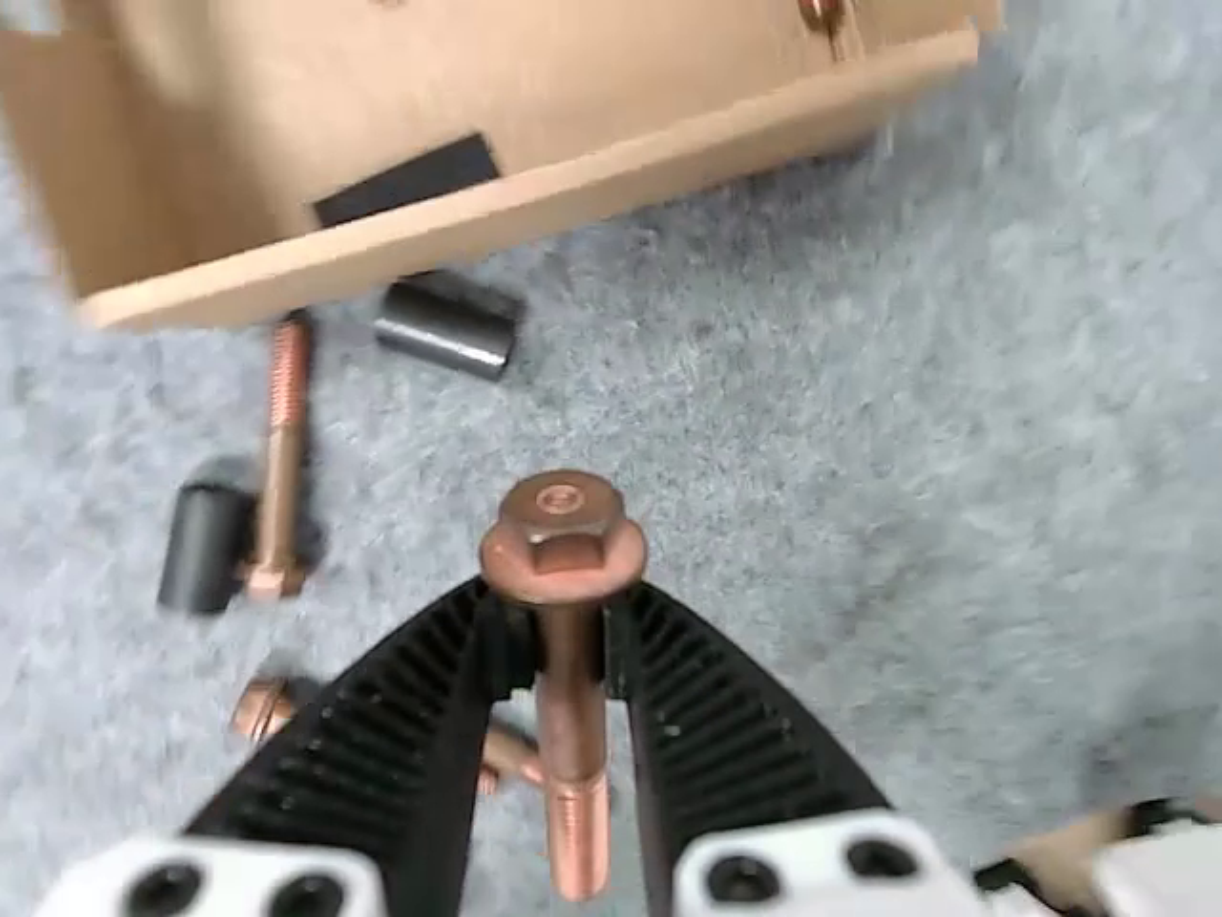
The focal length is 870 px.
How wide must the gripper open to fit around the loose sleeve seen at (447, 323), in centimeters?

3.6 cm

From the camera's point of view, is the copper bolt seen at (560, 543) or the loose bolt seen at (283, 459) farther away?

The loose bolt

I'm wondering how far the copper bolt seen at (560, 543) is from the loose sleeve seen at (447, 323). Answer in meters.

0.125 m

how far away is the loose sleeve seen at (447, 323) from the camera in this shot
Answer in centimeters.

22.5 cm

